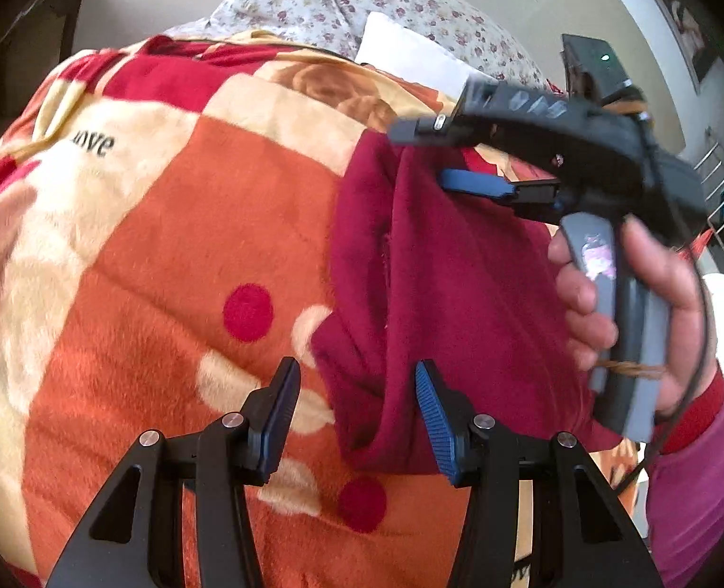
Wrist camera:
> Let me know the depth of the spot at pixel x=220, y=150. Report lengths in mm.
162 millimeters
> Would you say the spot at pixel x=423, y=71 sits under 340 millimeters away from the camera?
Nope
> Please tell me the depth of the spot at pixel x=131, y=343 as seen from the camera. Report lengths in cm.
10.1 centimeters
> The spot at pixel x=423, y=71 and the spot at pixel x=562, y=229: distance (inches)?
26.6 inches
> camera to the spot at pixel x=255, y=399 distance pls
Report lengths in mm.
88 millimeters
